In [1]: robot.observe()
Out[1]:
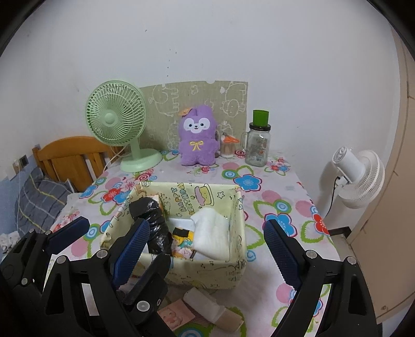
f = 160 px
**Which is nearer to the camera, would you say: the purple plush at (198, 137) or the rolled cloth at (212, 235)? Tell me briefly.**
Closer: the rolled cloth

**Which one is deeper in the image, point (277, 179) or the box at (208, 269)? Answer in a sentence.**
The more distant is point (277, 179).

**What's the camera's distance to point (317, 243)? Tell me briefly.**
Roughly 256 millimetres.

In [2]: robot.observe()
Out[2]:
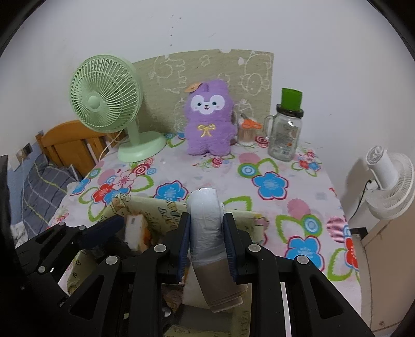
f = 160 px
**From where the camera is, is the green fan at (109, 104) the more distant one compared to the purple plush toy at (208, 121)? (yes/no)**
no

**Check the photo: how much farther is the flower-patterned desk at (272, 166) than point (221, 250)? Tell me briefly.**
Just about 278 millimetres.

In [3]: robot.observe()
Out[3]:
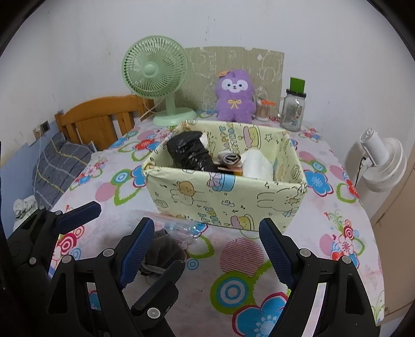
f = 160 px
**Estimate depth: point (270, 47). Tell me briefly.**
Close to 413 millimetres.

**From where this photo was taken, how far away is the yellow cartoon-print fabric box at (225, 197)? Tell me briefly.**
About 177 millimetres from the camera.

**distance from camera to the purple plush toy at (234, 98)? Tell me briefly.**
Approximately 480 millimetres.

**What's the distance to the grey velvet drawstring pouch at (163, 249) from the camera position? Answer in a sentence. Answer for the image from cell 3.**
The depth is 163 millimetres.

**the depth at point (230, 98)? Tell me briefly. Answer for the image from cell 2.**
402 millimetres from the camera.

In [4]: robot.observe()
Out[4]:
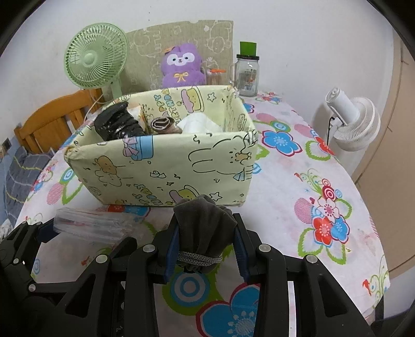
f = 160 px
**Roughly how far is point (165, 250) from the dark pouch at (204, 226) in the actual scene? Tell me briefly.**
About 34 millimetres apart.

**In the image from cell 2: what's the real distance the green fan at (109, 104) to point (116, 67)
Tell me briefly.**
Just about 87 millimetres.

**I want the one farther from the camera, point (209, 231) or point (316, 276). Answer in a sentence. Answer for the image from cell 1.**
Point (209, 231) sits farther back.

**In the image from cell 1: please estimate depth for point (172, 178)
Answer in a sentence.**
I'd estimate 485 millimetres.

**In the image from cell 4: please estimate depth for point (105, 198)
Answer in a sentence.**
The depth is 170 millimetres.

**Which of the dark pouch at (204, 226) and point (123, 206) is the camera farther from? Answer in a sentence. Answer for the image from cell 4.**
Point (123, 206) is the farther one.

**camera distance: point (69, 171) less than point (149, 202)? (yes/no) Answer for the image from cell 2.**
no

